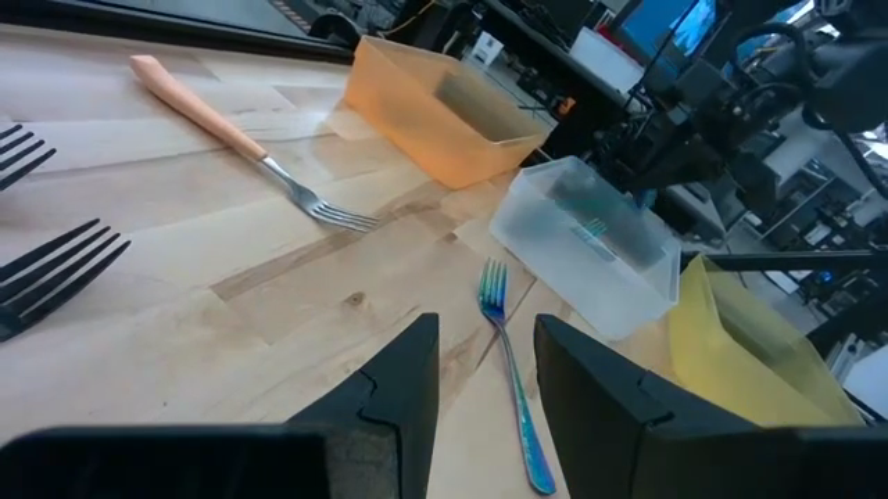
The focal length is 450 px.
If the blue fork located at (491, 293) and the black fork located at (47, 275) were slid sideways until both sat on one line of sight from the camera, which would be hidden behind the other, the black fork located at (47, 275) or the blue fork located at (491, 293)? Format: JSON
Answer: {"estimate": "the blue fork"}
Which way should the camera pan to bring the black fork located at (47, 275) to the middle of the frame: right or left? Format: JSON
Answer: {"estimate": "left"}
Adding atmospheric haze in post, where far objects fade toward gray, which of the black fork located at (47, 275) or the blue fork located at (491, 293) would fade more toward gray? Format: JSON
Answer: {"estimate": "the blue fork"}
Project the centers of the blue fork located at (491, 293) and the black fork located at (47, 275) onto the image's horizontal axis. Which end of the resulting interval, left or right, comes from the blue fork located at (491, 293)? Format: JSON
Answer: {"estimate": "right"}
